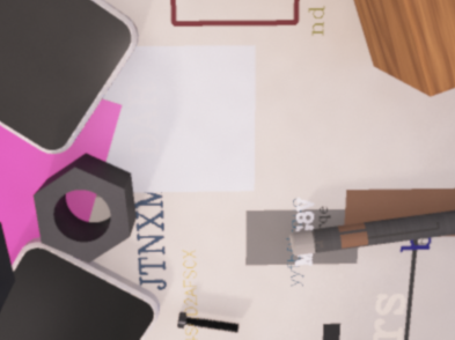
Please tell me how far I should go up or down in the gripper frame to center on the bolt.
14.0 centimeters down.

The bolt: still ahead of the fingertips after they advance 30 centimeters in the direction they face? Return a boolean.
False

Sideways distance, fingertips to the nut?
7.6 centimeters to the left.

if the hand moves 6 centimeters straight ahead, does it still fall short of the nut
Return a boolean.
True

What lateral offset do the fingertips have to make up to be aligned with the marker?
7.0 centimeters to the right.

